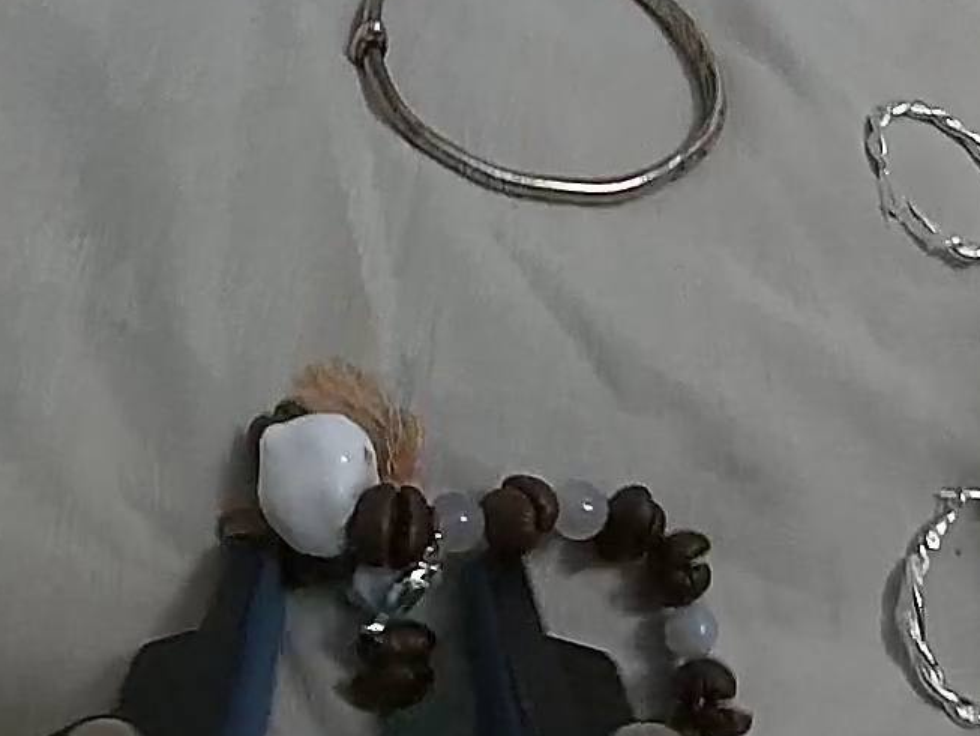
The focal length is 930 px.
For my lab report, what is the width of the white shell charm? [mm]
about 14 mm
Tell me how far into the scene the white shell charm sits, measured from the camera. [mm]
about 111 mm
